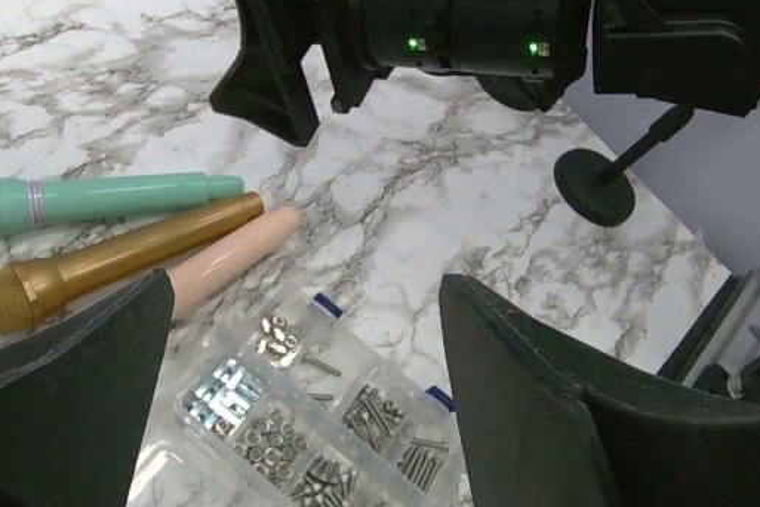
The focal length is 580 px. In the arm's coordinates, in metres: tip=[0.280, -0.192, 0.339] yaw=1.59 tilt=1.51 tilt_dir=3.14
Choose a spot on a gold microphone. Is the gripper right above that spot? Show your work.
Gold microphone: pixel (20, 295)
Spot straight below the gripper: (176, 504)
Error right in the picture ≈ -0.127 m
Error up in the picture ≈ 0.114 m
Picture right, in the arm's axes = (cos(yaw), sin(yaw)) = (cos(1.59), sin(1.59)) = (-0.019, 1.000)
Picture up, in the arm's axes = (-sin(yaw), cos(yaw)) = (-1.000, -0.019)
Move = error right × picture right + error up × picture up = -0.127 × (-0.019, 1.000) + 0.114 × (-1.000, -0.019) = (-0.112, -0.129) m
Target = tip + move = (0.280, -0.192) + (-0.112, -0.129) = (0.168, -0.321) m
Distance to move = √((-0.112)² + (-0.129)²) = 0.171 m
Lined up (within 0.02 m)? 0.171 ≥ 0.02, so no
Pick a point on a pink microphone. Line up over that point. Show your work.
Pink microphone: pixel (227, 258)
Spot straight below the gripper: (176, 504)
Error right in the picture ≈ 0.010 m
Error up in the picture ≈ 0.180 m
Picture right, in the arm's axes = (cos(yaw), sin(yaw)) = (cos(1.59), sin(1.59)) = (-0.019, 1.000)
Picture up, in the arm's axes = (-sin(yaw), cos(yaw)) = (-1.000, -0.019)
Move = error right × picture right + error up × picture up = 0.010 × (-0.019, 1.000) + 0.180 × (-1.000, -0.019) = (-0.180, 0.007) m
Target = tip + move = (0.280, -0.192) + (-0.180, 0.007) = (0.100, -0.185) m
Distance to move = √((-0.180)² + 0.007²) = 0.180 m
Lined up before the move (within 0.02 m)? 0.180 ≥ 0.02, so no
